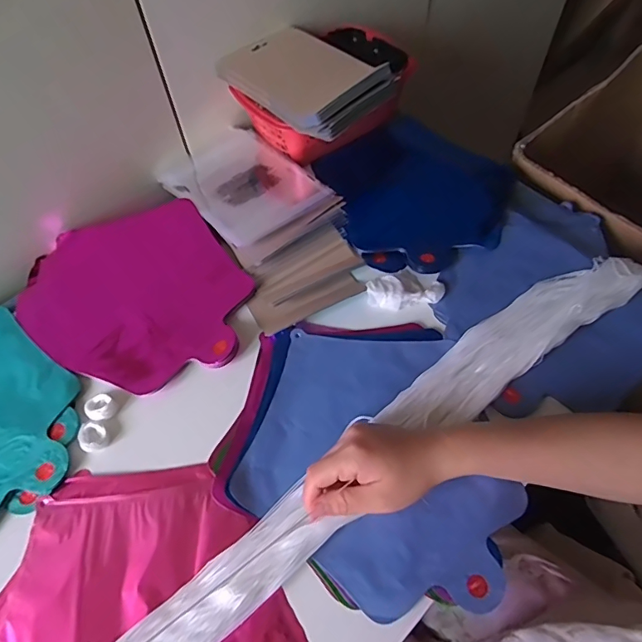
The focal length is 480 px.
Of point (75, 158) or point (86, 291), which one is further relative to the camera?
point (75, 158)

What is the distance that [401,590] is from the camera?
36.8 centimetres

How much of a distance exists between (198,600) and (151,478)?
4.35 inches

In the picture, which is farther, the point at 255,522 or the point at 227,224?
the point at 227,224

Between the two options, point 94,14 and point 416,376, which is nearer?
point 416,376

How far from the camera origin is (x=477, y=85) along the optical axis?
1071mm

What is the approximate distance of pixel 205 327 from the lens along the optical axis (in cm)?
48.6

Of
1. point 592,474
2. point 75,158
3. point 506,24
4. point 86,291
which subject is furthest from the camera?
point 506,24

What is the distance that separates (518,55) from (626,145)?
31.0 cm

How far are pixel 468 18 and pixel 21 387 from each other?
3.191 ft

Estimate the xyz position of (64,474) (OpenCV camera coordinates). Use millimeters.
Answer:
(-223, 133, 420)

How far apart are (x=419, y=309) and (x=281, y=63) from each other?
1.066ft

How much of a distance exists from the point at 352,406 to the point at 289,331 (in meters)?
0.100

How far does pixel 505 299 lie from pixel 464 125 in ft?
2.636

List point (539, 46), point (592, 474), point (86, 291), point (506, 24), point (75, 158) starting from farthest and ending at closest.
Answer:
point (539, 46) → point (506, 24) → point (75, 158) → point (86, 291) → point (592, 474)

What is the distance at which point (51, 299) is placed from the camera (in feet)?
1.691

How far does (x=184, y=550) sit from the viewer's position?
15.16 inches

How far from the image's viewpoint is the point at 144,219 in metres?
0.567

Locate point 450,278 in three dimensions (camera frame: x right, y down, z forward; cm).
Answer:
(14.0, -4.6, 52.3)

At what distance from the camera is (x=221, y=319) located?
19.26 inches

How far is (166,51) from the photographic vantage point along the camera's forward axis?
59.0 cm

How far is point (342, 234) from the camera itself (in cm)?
55.8

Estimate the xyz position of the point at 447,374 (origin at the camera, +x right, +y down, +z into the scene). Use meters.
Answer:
(0.118, 0.050, 0.451)
